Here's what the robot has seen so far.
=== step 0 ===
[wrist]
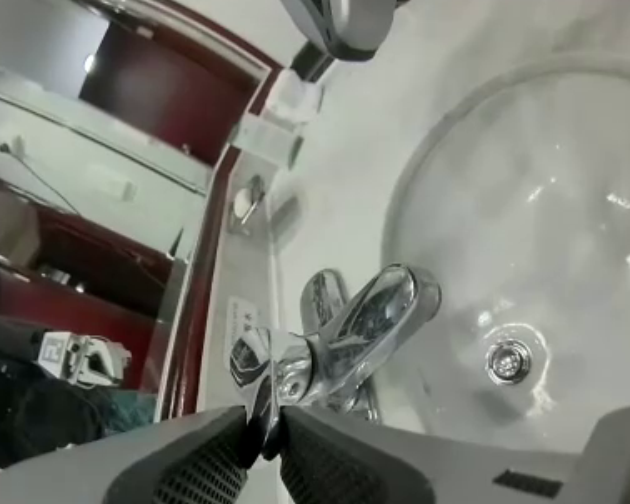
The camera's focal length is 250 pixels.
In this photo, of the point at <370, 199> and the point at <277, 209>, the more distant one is the point at <277, 209>.
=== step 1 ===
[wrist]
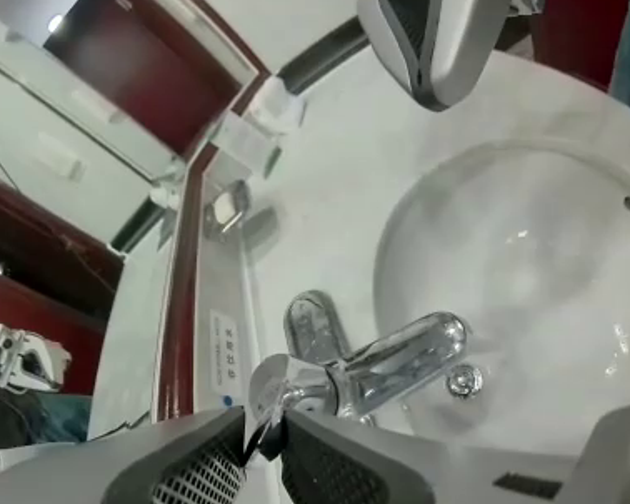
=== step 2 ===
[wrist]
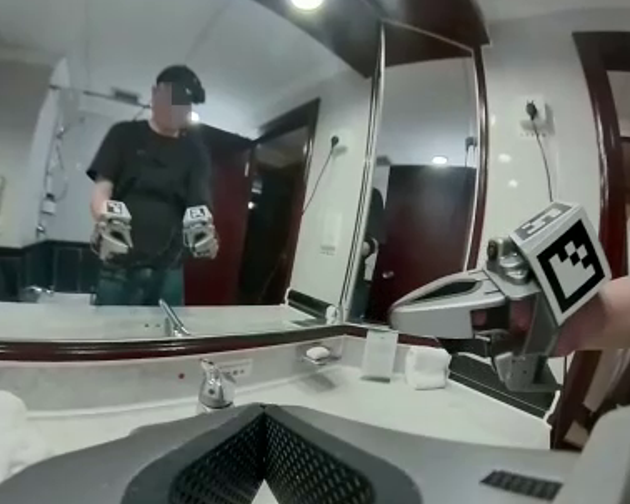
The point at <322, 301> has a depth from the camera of one hundred seventeen centimetres.
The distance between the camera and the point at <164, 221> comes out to eighty-nine centimetres.
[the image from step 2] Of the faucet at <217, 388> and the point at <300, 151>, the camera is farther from the point at <300, 151>.
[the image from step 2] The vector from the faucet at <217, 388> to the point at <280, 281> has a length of one hundred twelve centimetres.
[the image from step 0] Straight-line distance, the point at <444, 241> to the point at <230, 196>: thirty-eight centimetres.
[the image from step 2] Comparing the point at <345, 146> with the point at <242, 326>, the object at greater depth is the point at <345, 146>.
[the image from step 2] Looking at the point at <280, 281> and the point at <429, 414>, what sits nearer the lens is the point at <429, 414>.
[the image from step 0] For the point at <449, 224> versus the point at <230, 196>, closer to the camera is the point at <449, 224>.
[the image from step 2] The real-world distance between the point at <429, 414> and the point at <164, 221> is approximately one hundred nine centimetres.
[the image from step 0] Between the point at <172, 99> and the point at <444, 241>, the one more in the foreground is the point at <444, 241>.
